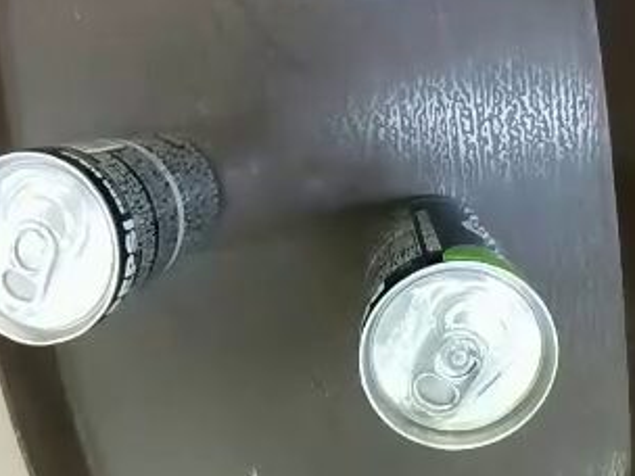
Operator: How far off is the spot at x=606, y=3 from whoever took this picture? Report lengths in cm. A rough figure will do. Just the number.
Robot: 28
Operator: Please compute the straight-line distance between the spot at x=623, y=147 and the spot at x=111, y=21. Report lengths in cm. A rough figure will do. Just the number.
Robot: 22
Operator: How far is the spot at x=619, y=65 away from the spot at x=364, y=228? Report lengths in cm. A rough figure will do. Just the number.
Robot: 12
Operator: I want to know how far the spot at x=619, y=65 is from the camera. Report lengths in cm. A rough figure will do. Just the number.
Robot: 28
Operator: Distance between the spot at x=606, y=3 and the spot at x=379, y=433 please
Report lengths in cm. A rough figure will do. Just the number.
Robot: 21
